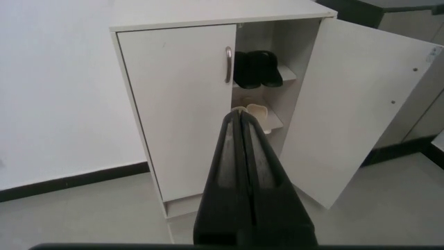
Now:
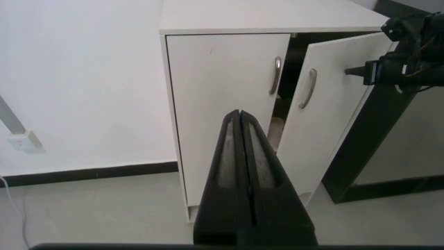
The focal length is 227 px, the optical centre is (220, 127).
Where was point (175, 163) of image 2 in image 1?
[146, 163]
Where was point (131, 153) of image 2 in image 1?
[100, 158]
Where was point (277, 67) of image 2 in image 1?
[229, 57]
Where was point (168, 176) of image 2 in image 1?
[141, 177]
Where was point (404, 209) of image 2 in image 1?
[363, 181]
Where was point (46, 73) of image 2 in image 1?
out of view
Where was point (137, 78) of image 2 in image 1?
[97, 81]
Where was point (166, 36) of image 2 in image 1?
[117, 33]
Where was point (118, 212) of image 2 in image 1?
[93, 219]
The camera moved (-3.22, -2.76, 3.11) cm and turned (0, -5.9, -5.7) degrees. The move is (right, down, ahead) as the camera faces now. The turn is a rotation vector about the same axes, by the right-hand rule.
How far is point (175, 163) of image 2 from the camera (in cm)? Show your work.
Same point in image 1: (146, 163)
Lens distortion: small
Without the rotation = (146, 163) rotated by (0, 5.9, 5.7) degrees = (168, 156)
Parallax in x = 168 - 175 = -7 px, too small to triangulate
Depth by eye: about 105.3 cm
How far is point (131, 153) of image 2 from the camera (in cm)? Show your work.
Same point in image 1: (100, 158)
Lens distortion: small
Without the rotation = (100, 158) rotated by (0, 5.9, 5.7) degrees = (126, 146)
Parallax in y = 146 - 153 = -7 px, too small to triangulate
Depth by eye: about 97.9 cm
